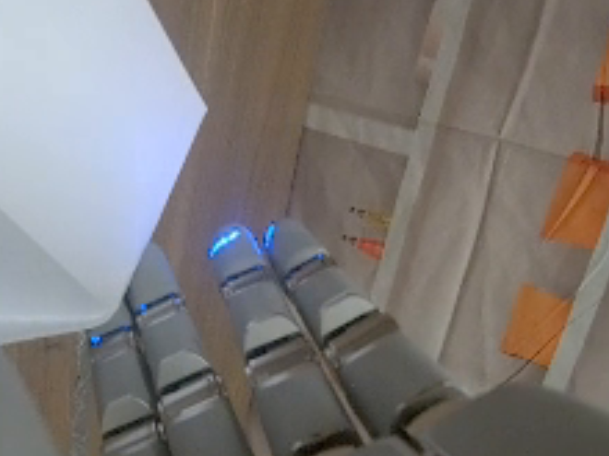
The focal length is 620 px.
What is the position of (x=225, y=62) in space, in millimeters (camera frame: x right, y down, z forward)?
(-65, -114, 498)

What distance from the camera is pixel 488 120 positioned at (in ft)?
1.779

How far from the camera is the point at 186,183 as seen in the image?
0.489 meters

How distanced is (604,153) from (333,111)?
22.5 cm

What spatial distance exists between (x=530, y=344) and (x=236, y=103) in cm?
30.0

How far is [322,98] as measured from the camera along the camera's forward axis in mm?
618

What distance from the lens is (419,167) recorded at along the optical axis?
570mm

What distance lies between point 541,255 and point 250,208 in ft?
0.800

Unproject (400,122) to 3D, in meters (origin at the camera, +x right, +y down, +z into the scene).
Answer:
(0.077, -0.079, 0.580)

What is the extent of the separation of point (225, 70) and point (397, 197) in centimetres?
18.6

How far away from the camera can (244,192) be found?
566mm

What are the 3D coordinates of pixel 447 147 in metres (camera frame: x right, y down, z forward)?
(0.113, -0.057, 0.559)

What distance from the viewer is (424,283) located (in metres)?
0.571

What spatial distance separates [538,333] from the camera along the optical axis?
0.529 meters

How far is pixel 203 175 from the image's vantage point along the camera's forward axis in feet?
1.659

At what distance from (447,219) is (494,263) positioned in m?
0.052

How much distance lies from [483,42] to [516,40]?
0.025 metres

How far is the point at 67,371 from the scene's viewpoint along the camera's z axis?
413 mm
